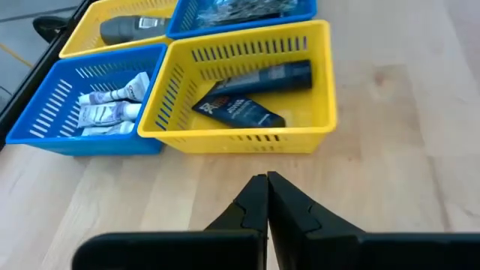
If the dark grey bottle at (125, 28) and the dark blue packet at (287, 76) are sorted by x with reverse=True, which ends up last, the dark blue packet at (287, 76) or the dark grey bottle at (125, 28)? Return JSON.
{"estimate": "the dark grey bottle"}
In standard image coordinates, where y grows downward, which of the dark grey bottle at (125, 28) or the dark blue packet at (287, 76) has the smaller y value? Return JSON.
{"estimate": "the dark grey bottle"}
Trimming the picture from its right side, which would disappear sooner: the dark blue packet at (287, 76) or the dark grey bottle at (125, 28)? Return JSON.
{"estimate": "the dark blue packet"}
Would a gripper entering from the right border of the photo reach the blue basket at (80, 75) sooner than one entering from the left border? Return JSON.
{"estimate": "no"}
